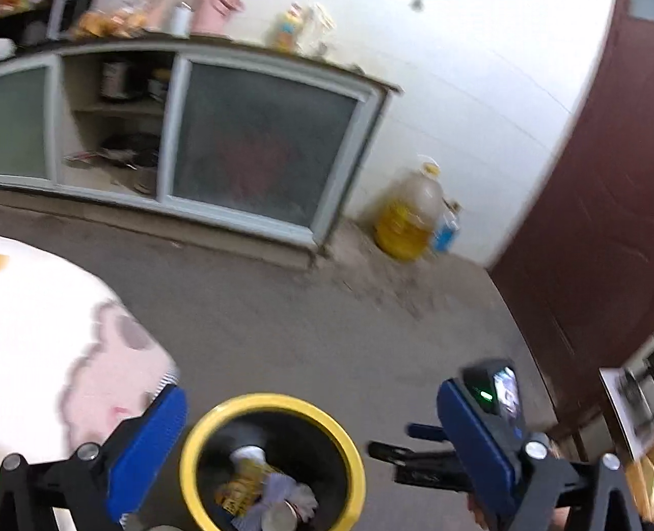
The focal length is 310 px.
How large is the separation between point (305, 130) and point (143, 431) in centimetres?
96.0

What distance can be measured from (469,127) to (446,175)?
29.6cm

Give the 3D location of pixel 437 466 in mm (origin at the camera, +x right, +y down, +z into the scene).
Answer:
(93, 161, 207)

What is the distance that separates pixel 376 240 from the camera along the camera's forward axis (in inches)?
62.98

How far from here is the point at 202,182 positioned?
1000 mm

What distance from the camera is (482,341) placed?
1244 mm

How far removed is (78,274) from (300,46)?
1.092 m

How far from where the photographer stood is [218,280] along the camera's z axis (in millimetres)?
1013

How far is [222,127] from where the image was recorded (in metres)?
0.892

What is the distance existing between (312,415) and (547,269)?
150.8 centimetres

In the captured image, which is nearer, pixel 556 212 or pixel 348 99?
pixel 348 99

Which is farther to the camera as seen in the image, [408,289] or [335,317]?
[408,289]

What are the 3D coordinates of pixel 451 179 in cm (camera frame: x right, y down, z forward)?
(66.1, -47.0, 154.5)

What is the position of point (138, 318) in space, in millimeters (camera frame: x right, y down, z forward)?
(-542, 142, 778)

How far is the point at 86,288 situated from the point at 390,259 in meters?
1.385

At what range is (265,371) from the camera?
80.0 centimetres

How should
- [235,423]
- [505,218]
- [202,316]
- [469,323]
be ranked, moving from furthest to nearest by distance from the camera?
[505,218]
[469,323]
[202,316]
[235,423]

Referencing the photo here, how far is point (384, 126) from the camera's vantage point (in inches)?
55.01

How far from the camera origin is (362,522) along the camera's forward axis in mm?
543

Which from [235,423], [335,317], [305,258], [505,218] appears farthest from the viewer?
[505,218]

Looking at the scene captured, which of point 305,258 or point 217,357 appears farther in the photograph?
point 305,258

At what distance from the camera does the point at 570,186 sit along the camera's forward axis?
1.268 m

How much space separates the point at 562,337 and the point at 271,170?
1452 mm
